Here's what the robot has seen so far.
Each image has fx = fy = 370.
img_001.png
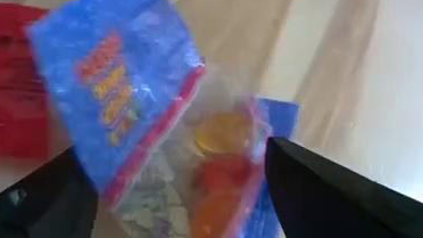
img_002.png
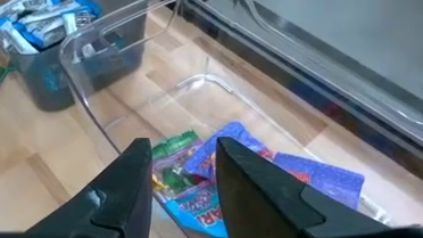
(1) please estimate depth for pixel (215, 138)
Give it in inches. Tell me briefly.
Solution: About 12.6 inches from the camera.
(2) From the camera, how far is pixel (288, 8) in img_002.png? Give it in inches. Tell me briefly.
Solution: Somewhere near 76.6 inches.
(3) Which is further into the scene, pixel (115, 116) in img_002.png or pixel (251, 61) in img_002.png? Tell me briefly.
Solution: The farther one is pixel (251, 61) in img_002.png.
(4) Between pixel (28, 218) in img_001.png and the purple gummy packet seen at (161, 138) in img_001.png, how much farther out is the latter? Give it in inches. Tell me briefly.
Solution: My estimate is 1.7 inches.
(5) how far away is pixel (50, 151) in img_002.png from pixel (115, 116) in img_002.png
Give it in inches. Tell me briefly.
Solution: About 2.6 inches apart.
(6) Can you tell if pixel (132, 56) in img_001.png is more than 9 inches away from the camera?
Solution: no
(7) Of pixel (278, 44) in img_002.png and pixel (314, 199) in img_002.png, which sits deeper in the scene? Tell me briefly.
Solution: Pixel (278, 44) in img_002.png is further.
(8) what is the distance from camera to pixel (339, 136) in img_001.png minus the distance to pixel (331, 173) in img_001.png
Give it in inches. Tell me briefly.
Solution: About 2.9 inches.
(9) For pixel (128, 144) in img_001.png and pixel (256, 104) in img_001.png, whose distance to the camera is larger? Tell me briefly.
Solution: Pixel (256, 104) in img_001.png, it's more distant.
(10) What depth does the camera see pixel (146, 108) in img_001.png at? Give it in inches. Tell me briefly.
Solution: Pixel (146, 108) in img_001.png sits about 3.8 inches away.
